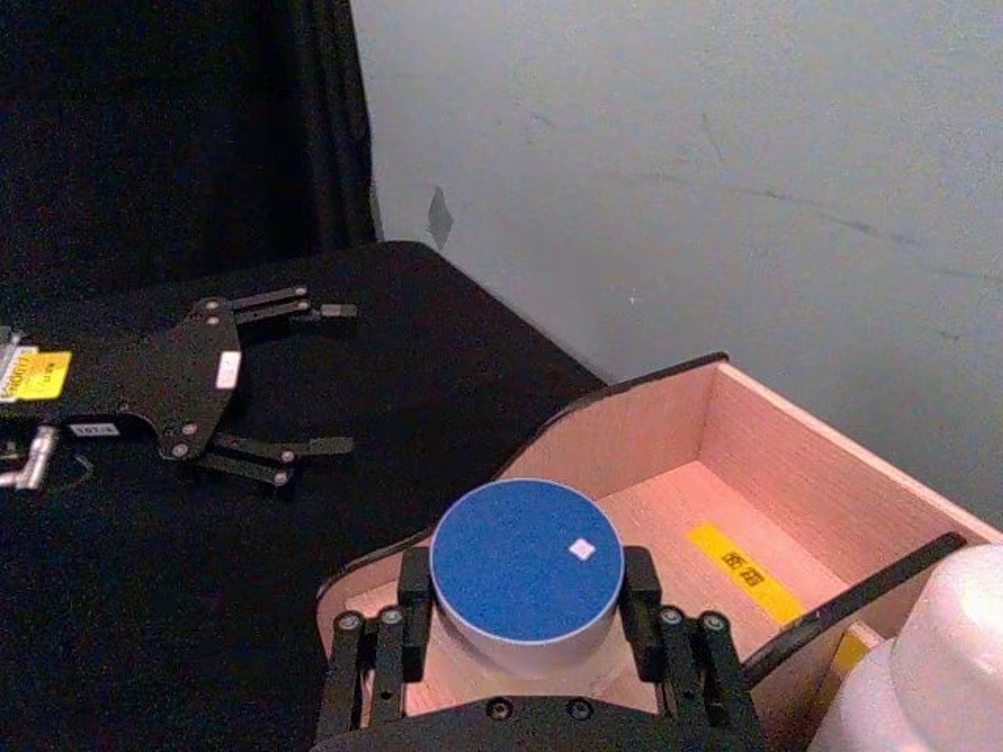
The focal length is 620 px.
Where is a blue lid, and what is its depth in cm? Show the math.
Pixel: (527, 555)
Edge pixels: (431, 560), (622, 560)
Size in the image = 622 - 431 = 191 px
Real size ≈ 4.6 cm
Depth = focal length · real size / size in the image = 620 · 4.6 / 191 = 14.9 cm
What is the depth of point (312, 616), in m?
0.322
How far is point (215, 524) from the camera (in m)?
0.377
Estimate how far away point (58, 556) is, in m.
0.356
